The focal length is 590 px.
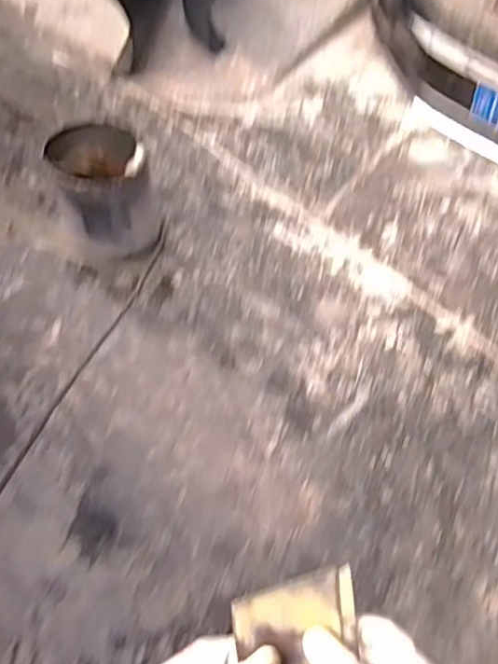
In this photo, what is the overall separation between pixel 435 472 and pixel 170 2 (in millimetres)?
2057

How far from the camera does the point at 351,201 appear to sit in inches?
82.99

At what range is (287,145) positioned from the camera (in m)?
2.284

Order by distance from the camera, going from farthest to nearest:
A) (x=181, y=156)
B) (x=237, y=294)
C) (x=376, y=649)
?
(x=181, y=156) → (x=237, y=294) → (x=376, y=649)

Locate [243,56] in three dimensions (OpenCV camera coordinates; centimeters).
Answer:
(-0.8, -107.2, 250.8)

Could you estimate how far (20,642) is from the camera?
52.96 inches

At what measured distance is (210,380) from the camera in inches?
68.19

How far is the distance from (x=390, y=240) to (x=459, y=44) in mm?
721

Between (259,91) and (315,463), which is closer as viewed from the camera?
(315,463)

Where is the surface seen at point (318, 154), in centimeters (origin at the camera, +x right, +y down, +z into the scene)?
(26.2, -63.6, 224.3)

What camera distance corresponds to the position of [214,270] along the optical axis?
1.957 metres

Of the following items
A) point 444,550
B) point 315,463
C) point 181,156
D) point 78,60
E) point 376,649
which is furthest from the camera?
point 78,60

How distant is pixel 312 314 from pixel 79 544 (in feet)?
3.052

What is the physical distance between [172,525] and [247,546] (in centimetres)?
20.0

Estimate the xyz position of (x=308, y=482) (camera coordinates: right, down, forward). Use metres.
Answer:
(0.159, 0.404, 1.536)

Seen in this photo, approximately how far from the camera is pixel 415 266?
6.355 ft

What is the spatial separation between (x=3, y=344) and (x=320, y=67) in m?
1.627

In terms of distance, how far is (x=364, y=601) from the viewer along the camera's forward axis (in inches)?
54.76

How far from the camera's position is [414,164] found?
2200mm

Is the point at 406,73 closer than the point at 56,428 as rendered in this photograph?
No

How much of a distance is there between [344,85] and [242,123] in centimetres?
45.0

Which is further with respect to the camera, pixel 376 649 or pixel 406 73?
pixel 406 73

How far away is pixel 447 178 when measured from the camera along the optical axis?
214.1 cm
